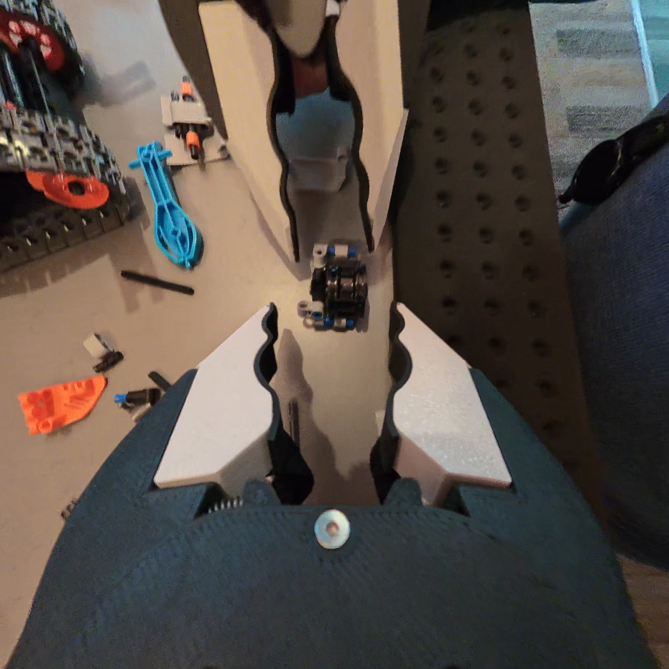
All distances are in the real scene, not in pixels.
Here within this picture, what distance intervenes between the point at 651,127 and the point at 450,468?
197 millimetres

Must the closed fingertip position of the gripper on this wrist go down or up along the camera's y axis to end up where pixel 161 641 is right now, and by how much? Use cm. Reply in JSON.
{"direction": "down", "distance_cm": 5.7}

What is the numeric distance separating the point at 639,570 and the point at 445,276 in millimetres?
1584

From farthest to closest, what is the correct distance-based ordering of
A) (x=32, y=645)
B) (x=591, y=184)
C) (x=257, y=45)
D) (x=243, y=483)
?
(x=591, y=184)
(x=257, y=45)
(x=243, y=483)
(x=32, y=645)

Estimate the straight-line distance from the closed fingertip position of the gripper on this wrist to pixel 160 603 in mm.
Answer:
126

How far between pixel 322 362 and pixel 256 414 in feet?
0.320

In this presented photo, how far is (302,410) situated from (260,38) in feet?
0.555

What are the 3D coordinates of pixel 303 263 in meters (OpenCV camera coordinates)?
(-0.020, -0.046, 0.183)

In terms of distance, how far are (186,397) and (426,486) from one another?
0.068m

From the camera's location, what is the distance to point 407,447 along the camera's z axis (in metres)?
0.068

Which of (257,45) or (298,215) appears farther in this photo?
(298,215)

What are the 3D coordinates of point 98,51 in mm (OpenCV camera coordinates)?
(-179, -215, 213)

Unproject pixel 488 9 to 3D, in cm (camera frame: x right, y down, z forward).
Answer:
(10.4, -21.9, 18.9)

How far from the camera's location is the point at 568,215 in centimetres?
18.0

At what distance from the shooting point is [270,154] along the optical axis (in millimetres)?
127

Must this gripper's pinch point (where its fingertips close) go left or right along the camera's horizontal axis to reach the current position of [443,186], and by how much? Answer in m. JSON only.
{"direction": "right", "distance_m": 0.065}

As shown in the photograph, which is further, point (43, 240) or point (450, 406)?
point (43, 240)

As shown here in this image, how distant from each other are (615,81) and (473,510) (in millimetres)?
2402

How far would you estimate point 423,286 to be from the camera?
157 millimetres

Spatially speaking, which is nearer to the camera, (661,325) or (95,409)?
(661,325)

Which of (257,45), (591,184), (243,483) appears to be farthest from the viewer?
(591,184)

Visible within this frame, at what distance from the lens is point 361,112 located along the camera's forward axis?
12.2cm

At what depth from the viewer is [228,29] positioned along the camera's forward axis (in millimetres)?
105

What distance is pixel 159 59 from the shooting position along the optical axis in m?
0.211

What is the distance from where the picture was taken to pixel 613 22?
1.514 metres

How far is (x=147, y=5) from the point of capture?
0.220 meters

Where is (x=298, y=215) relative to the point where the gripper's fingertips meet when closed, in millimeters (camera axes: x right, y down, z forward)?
(-25, -65, 37)
